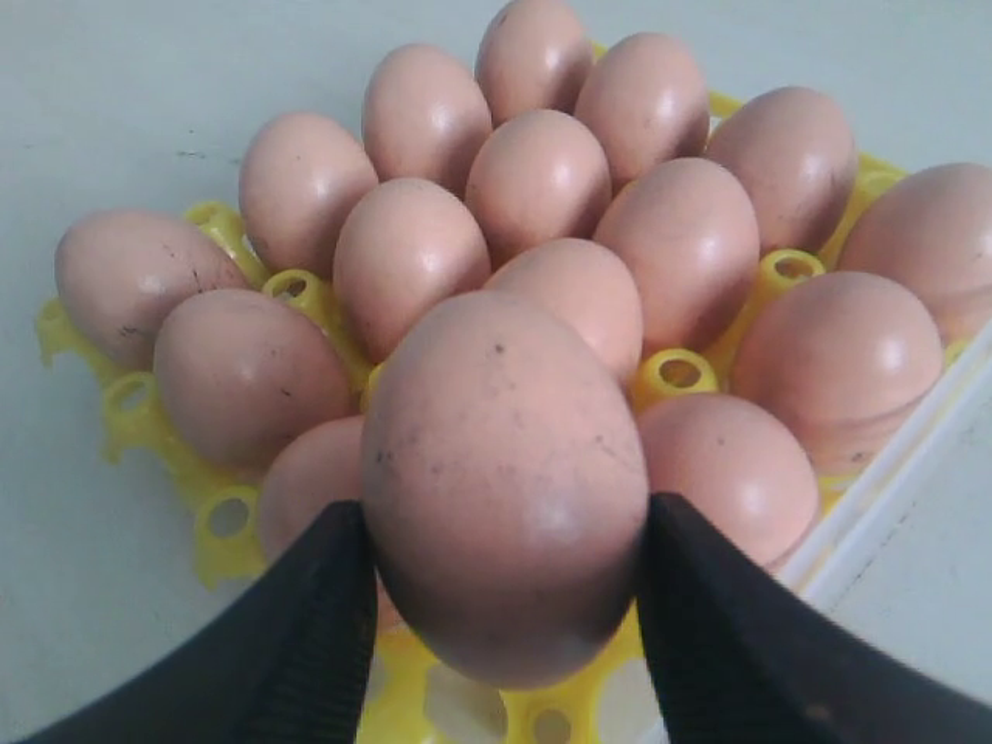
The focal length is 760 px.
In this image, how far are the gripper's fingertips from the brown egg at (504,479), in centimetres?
Around 2.9 centimetres to the brown egg at (504,479).
